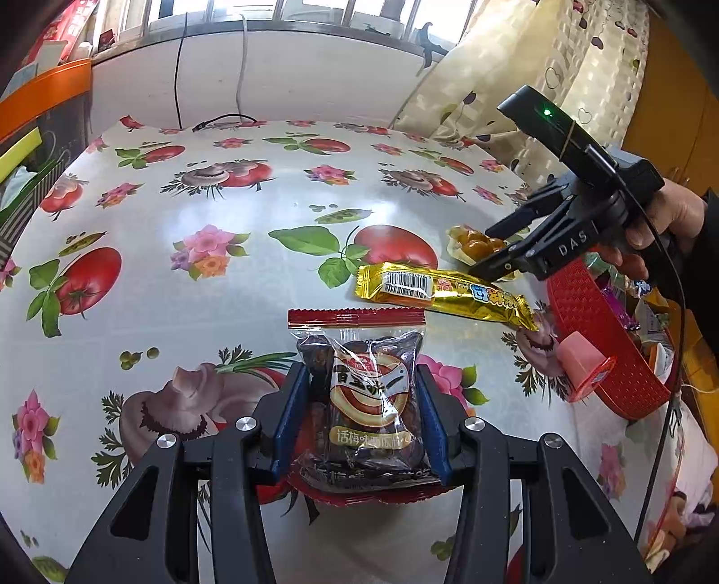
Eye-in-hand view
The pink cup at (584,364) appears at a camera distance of 14 centimeters.
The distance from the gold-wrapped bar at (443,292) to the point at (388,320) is 5 centimeters.
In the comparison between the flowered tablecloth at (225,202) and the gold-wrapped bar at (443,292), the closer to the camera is the gold-wrapped bar.
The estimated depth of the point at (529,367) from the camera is 16 centimeters.
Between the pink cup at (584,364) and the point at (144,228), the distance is 35 centimeters.
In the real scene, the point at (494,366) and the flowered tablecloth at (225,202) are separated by 24 centimeters, point to point.
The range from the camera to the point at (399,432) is 9 centimeters.
